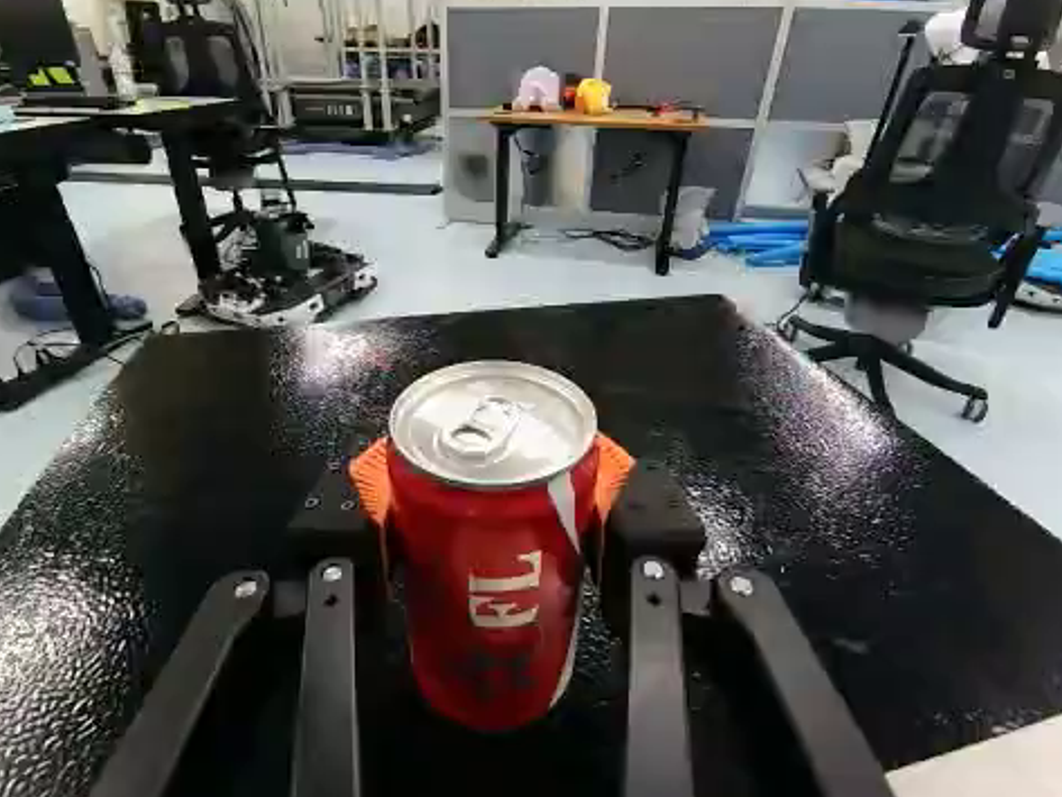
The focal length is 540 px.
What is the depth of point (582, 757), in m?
0.165
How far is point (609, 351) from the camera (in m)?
0.383
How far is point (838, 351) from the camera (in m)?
1.787
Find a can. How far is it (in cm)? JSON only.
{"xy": [490, 436], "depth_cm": 13.7}
